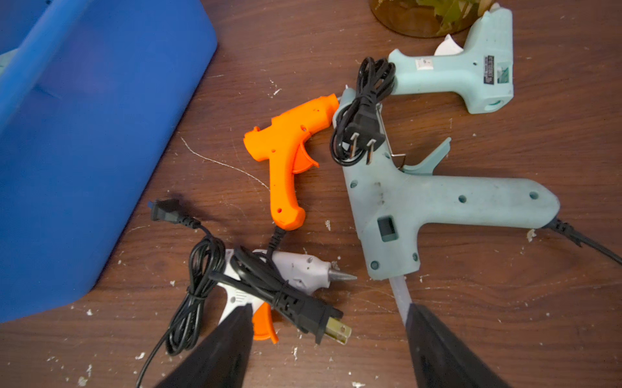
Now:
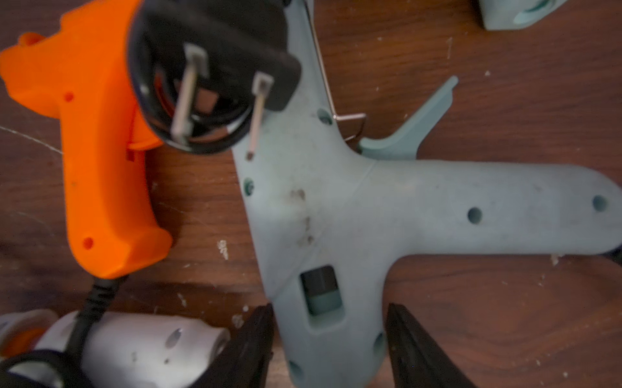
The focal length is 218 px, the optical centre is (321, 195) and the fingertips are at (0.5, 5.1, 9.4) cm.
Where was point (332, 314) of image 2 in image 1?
[392, 235]
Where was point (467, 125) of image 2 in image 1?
[464, 161]
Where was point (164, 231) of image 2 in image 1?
[304, 211]
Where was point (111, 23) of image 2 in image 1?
[293, 121]
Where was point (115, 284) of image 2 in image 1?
[283, 233]
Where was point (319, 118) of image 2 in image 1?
[385, 155]
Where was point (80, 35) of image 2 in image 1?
[279, 126]
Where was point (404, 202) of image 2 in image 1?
[424, 190]
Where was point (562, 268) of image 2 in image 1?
[536, 244]
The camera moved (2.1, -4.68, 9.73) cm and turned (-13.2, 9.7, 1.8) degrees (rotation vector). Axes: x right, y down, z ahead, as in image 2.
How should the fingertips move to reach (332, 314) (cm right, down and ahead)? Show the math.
In image 1: (392, 235)
Lens distortion: small
Corrected for the turn = (392, 235) rotated by (13.2, -9.7, -1.8) degrees = (353, 182)
Shift in y = 182 - 314 = -132 px
Pixels from centre = 182 - 195 = -13 px
Depth = (focal length * move down - pixels from centre * move ahead) / shift = (218 * (-4.68) - (-13) * 9.73) / (-132) = (-1020.24 - (-126.49)) / (-132) = -893.75 / (-132) = 6.8 cm
Right of the camera: about 0.3 cm
Down from the camera: about 3.5 cm
From the fingertips = (right, down, depth) - fingertips = (0.3, 3.5, 6.8) - (0.5, 5.1, 9.4) = (-0.2, -1.6, -2.6) cm
Between the fingers? no
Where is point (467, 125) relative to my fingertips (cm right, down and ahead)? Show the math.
In image 1: (464, 161)
Lens distortion: small
Corrected for the turn = (464, 161) rotated by (13.2, -9.7, -1.8) degrees = (421, 108)
Shift in x = 421 - 467 = -46 px
Pixels from centre = 421 - 321 = 100 px
Depth = (focal length * move right - pixels from centre * move ahead) / shift = (218 * 2.1 - 100 * 9.73) / (-46) = (457.8 - 973) / (-46) = -515.2 / (-46) = 11.2 cm
Right of the camera: about 7.5 cm
Down from the camera: about -3.3 cm
From the fingertips = (right, down, depth) - fingertips = (7.5, -3.3, 11.2) - (0.5, 5.1, 9.4) = (7.0, -8.4, 1.8) cm
Between the fingers? no
